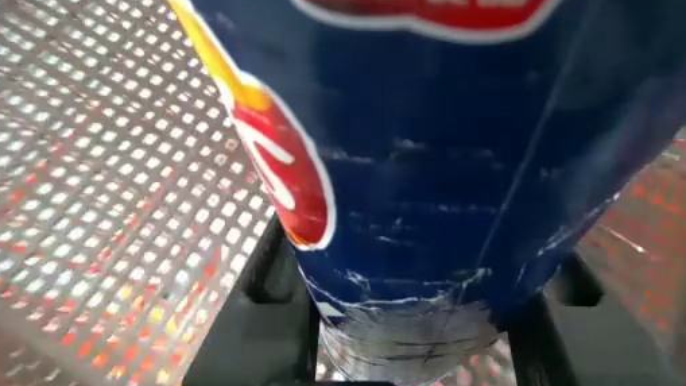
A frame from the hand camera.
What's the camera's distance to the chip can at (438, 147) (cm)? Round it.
4 cm.

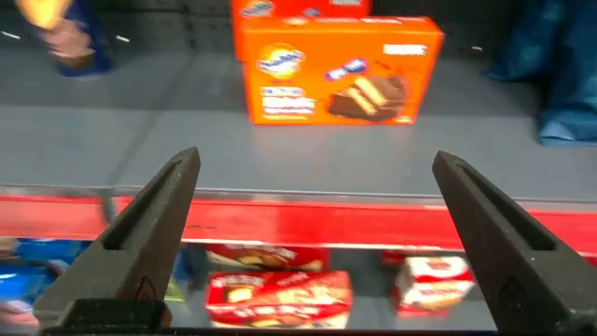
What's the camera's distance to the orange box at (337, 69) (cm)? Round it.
28 cm.

